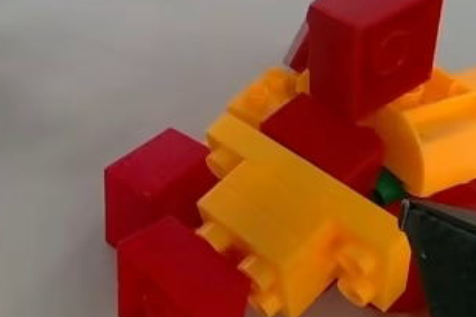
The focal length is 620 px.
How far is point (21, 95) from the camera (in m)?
0.292
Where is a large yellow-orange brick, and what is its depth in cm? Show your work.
Position in the image: (302, 232)
Opposite edges: (212, 191), (391, 304)
Apparent span = √((391 − 212)² + (304 − 191)²) = 212 px
Actual span ≈ 5.5 cm
Depth = focal length × actual span ÷ apparent span = 620 × 5.5 ÷ 212 = 16.1 cm
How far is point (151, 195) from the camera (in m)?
0.175
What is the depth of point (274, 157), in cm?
16.9
